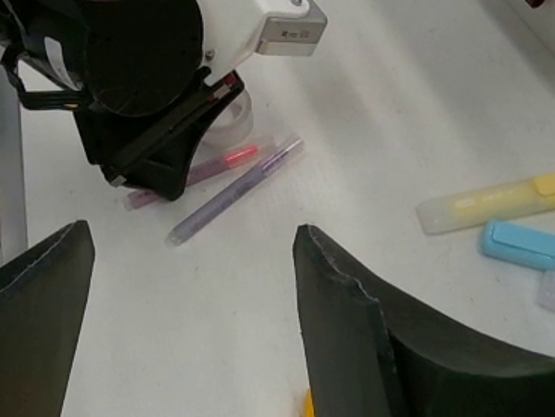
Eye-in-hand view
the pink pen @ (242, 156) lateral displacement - right: 0.9 inches
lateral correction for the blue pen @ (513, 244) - right
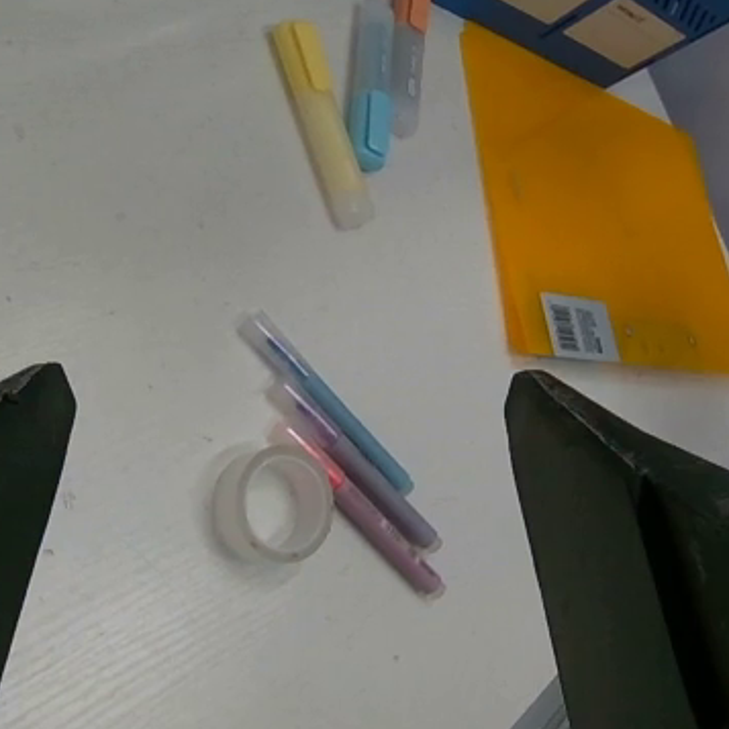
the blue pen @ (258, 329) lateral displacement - left: 0.8 inches
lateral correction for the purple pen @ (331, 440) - right
